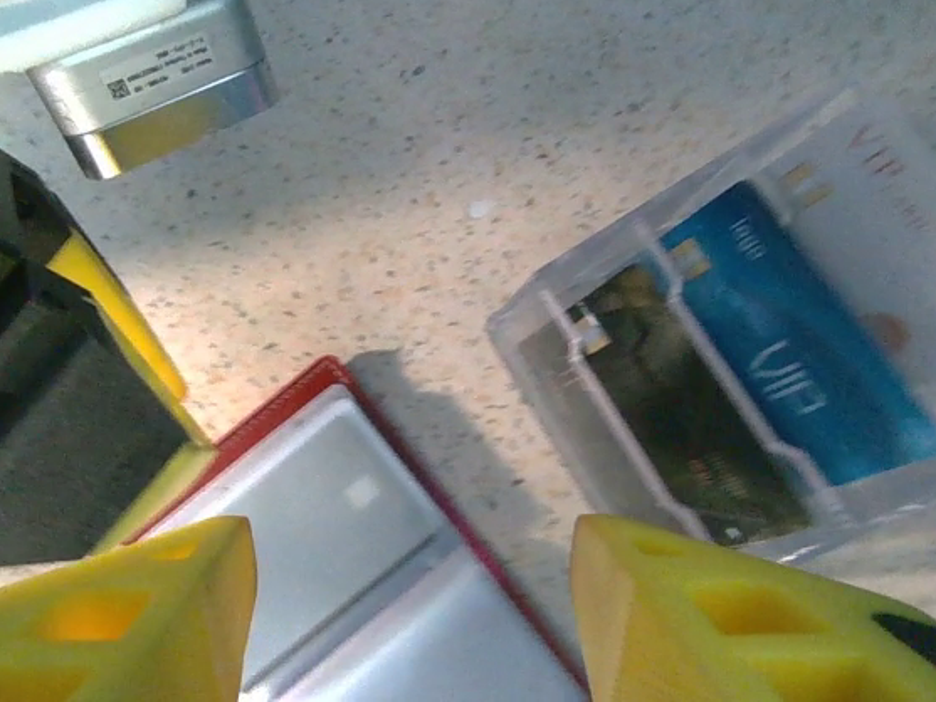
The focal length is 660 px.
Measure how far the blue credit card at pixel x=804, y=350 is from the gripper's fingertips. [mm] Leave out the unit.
139

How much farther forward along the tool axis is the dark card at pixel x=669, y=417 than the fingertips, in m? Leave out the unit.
0.091

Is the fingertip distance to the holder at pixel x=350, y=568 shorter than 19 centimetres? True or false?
true

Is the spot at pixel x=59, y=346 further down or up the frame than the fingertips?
up

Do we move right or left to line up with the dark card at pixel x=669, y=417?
right

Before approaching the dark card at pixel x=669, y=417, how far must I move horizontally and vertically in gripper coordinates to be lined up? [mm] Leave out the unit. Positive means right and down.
[77, 43]

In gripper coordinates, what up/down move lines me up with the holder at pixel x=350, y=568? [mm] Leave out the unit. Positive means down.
106

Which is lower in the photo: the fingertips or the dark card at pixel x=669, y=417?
the fingertips

